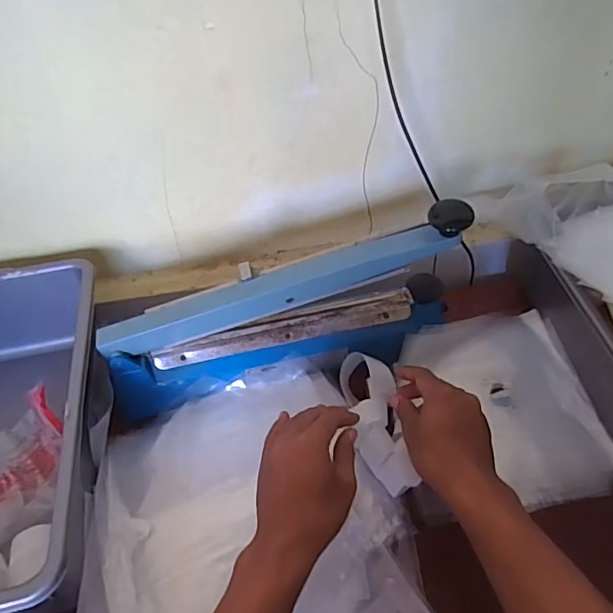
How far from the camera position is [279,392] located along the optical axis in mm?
591

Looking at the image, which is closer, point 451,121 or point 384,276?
point 384,276

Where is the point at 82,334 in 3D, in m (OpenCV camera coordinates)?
(-0.236, 0.030, 0.531)

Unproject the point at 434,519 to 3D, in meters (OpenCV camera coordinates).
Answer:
(0.129, 0.215, 0.508)

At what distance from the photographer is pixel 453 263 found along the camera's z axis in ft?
2.361

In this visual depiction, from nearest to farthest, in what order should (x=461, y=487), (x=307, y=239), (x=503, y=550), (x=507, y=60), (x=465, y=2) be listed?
1. (x=503, y=550)
2. (x=461, y=487)
3. (x=465, y=2)
4. (x=507, y=60)
5. (x=307, y=239)

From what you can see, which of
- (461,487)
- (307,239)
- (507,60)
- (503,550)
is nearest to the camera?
(503,550)

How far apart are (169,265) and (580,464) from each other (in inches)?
21.95

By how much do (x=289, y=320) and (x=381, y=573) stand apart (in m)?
0.275

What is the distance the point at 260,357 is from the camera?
585 mm

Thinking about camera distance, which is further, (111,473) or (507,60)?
(507,60)

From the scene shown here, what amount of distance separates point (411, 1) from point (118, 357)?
18.85 inches

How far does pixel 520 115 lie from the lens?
0.647 meters

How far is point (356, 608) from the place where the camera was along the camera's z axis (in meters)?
0.458

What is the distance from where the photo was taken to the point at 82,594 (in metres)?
0.443

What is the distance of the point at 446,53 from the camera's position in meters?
0.577

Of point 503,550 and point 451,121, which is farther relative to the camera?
point 451,121

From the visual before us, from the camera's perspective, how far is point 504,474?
1.753 ft

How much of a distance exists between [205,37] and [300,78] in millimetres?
108

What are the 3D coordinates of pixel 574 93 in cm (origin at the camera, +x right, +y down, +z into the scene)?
(33.5, -26.7, 63.1)

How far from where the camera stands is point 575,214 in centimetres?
56.4

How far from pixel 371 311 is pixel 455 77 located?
297 mm

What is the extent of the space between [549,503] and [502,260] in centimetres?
35.7
